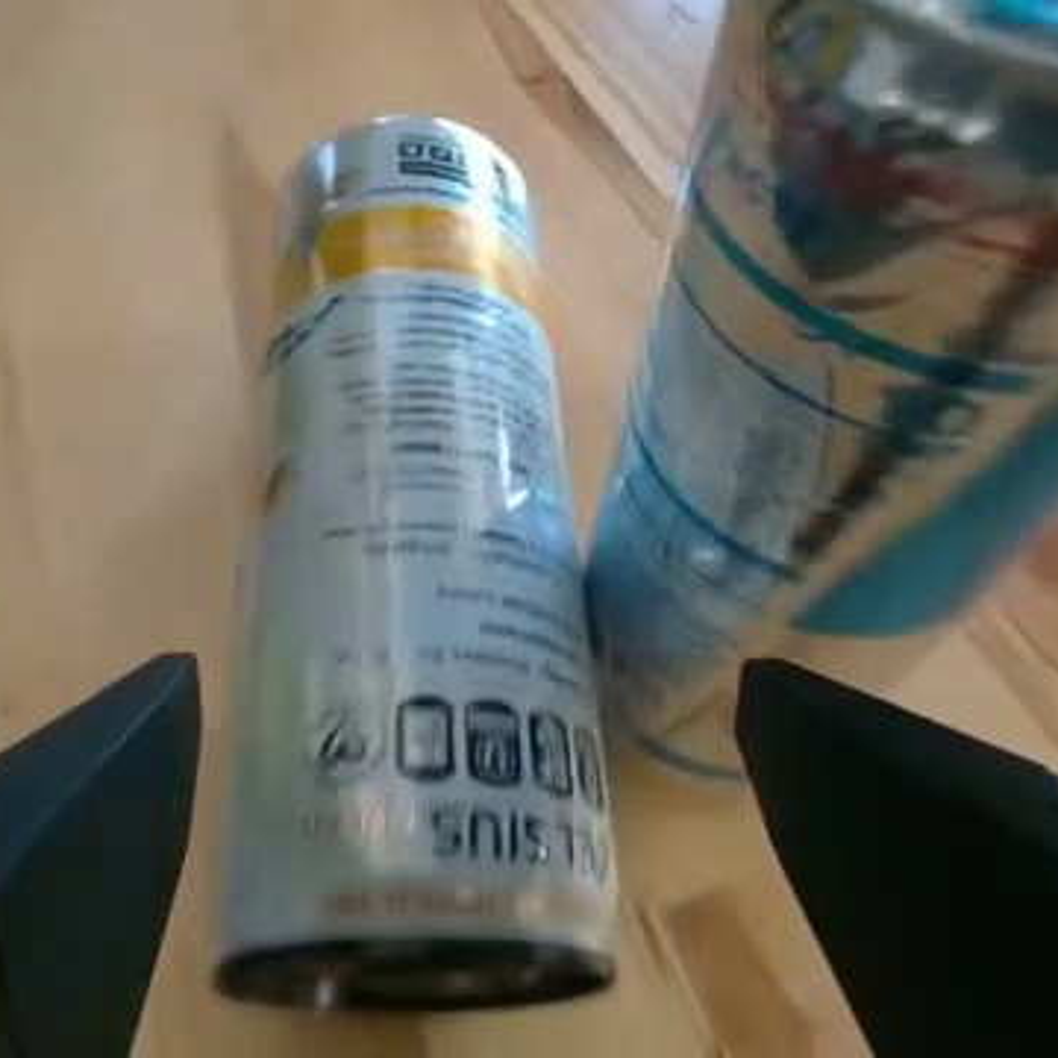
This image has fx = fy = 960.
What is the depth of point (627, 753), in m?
0.168
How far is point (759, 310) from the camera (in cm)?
9.0
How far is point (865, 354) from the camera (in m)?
0.085
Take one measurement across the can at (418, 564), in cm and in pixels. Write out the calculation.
Real size ≈ 4.8 cm
Edge pixels: (253, 558), (579, 571)
Size in pixels = √((579 - 253)² + (571 - 558)²) = 326 px
